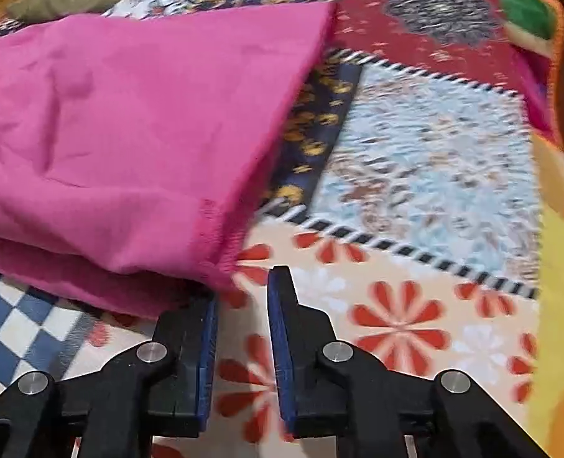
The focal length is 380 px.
Prompt: Let me know the depth of the spot at pixel column 423, row 306. (Unit: metres)
Response: Roughly 0.148 m

Prompt: depth from camera for the spot at pixel column 519, row 225
(Unit: metres)
Response: Roughly 0.173 m

Prompt: Say the depth of the spot at pixel column 522, row 398. (Unit: metres)
Response: Roughly 0.127 m

Prompt: How far away from the viewer does the spot at pixel column 323, row 289 sit in metres?
Response: Roughly 0.151 m

Prompt: Camera distance of the spot at pixel column 50, row 107 in metres?
Response: Roughly 0.151 m

Prompt: What's the spatial distance between the spot at pixel column 522, row 398 and the spot at pixel column 344, row 105 in metres?
Response: Roughly 0.192 m

Prompt: Give me the depth of the spot at pixel column 115, row 95. (Unit: metres)
Response: Roughly 0.157 m

